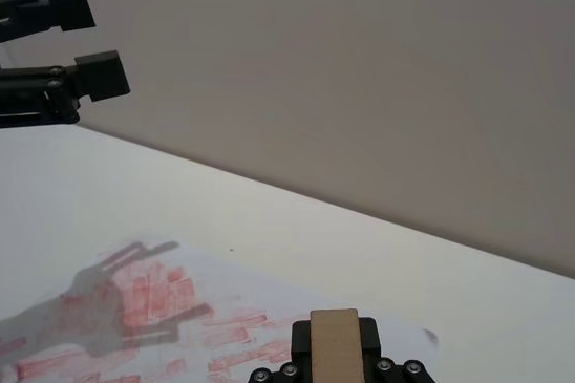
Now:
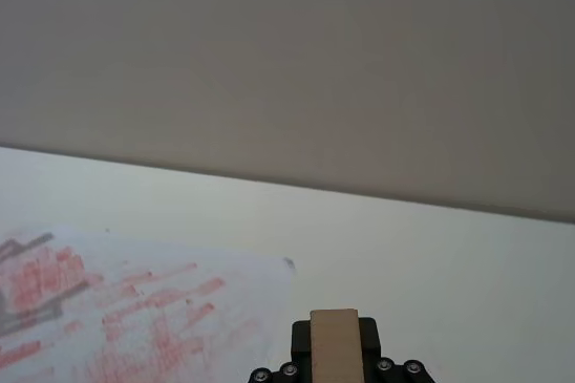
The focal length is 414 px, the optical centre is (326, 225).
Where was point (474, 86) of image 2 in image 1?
out of view
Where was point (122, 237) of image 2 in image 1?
[236, 266]
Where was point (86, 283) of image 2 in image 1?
[194, 314]
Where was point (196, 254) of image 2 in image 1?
[316, 302]
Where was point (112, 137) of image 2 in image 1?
[237, 154]
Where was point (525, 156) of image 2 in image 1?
out of view
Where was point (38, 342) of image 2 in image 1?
[137, 377]
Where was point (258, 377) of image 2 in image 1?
on the gripper
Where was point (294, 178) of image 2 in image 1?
[426, 229]
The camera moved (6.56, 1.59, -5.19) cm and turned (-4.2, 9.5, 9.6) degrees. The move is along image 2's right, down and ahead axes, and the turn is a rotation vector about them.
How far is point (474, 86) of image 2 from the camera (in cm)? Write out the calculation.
Match in image 1: out of view, so can't triangulate
Depth by eye ≈ 37.8 cm
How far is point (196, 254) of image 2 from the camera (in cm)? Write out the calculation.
Match in image 1: (316, 302)
Lens distortion: small
Without the rotation = (316, 302) rotated by (4.2, -9.5, -9.6) degrees = (258, 278)
Parallax in x = 258 - 196 = 62 px
Pixels from centre = 258 - 326 = -68 px
Depth = (focal length * move right - pixels from centre * move ahead) / parallax = (414 * 6.56 - (-68) * (-5.19)) / 62 = (2715.84 - 352.92) / 62 = 2362.92 / 62 = 38.1 cm
